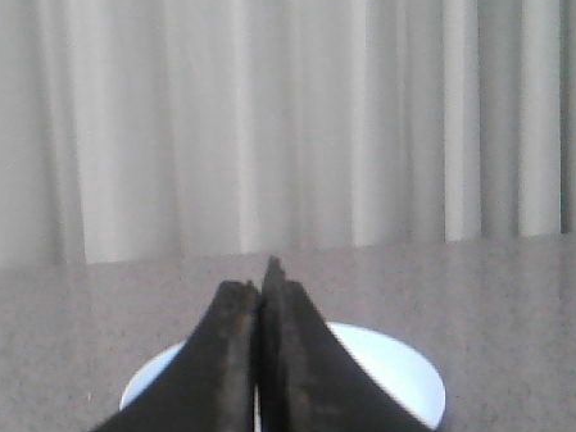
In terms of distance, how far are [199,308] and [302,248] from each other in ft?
0.71

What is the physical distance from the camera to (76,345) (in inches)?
19.68

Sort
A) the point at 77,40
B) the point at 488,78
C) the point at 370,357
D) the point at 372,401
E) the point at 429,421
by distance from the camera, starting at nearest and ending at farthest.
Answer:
1. the point at 372,401
2. the point at 429,421
3. the point at 370,357
4. the point at 77,40
5. the point at 488,78

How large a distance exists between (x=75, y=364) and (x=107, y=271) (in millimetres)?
250

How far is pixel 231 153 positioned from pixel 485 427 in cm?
44.3

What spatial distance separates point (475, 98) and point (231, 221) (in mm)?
313

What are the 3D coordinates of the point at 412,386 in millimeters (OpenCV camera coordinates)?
(74, 102, 387)

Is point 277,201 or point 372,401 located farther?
point 277,201

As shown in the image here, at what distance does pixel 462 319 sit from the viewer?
0.51m

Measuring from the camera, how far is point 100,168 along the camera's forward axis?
705 mm

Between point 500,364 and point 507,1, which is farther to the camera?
point 507,1

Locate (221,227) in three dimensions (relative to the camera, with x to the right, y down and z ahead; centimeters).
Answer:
(-7.9, 1.4, 74.3)

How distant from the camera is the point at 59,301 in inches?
24.01

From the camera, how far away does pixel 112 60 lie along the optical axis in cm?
68.4

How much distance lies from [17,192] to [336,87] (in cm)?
38.6

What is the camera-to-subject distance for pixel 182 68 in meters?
0.71

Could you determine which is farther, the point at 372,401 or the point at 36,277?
the point at 36,277

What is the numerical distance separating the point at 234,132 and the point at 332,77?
0.426ft

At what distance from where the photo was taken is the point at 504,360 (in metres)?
0.44

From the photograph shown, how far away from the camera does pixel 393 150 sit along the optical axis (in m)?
0.73

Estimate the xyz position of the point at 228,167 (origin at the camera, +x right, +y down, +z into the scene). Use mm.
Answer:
(-69, -57, 727)

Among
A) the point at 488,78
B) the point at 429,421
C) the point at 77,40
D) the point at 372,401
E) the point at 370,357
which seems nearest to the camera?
the point at 372,401

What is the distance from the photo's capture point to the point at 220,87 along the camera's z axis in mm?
709
